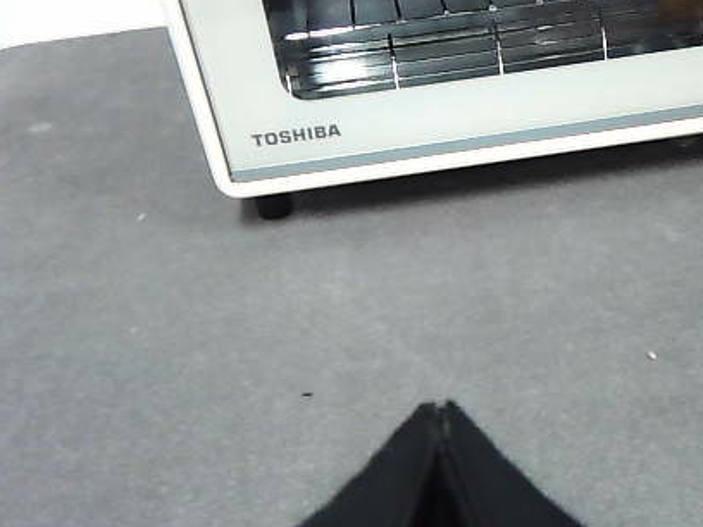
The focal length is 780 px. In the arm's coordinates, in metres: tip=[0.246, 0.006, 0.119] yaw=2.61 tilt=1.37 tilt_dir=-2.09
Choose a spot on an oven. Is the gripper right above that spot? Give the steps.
Oven: at (529, 133)
Going straight down, the gripper lands: below the picture
Offset right in the picture ≈ 0.041 m
Offset up in the picture ≈ 0.278 m
Picture right, in the arm's axes = (cos(yaw), sin(yaw)) = (cos(2.61), sin(2.61)) = (-0.862, 0.507)
Picture up, in the arm's axes = (-sin(yaw), cos(yaw)) = (-0.507, -0.862)
Move = offset right * picture right + offset up * picture up = 0.041 * (-0.862, 0.507) + 0.278 * (-0.507, -0.862) = (-0.176, -0.219) m
Target = tip + move = (0.246, 0.006) + (-0.176, -0.219) = (0.070, -0.213) m
Length of the move = sqrt((-0.176)^2 + (-0.219)^2) = 0.281 m
Lined up (within 0.02 m)? 0.281 >= 0.02, so no
